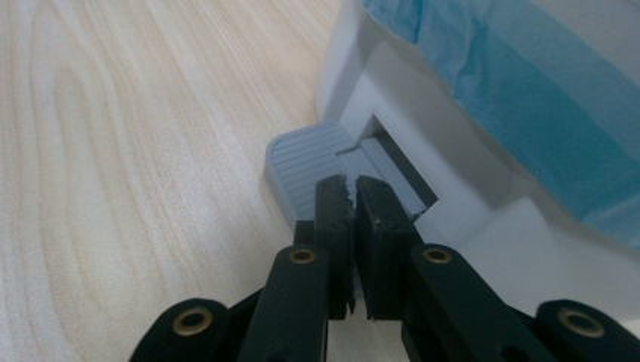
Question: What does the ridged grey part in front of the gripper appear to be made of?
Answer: Plastic

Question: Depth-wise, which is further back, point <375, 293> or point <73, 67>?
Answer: point <73, 67>

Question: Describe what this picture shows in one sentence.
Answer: A black two-fingered gripper is over a grey ridged pedal at the base of a white bin with a blue liner, on a light wood-grain surface.

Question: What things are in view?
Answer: Black gripper, grey pedal, white bin, blue liner, wood-grain surface

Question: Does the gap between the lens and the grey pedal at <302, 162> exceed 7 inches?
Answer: No

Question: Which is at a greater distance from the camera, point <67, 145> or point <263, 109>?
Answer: point <263, 109>

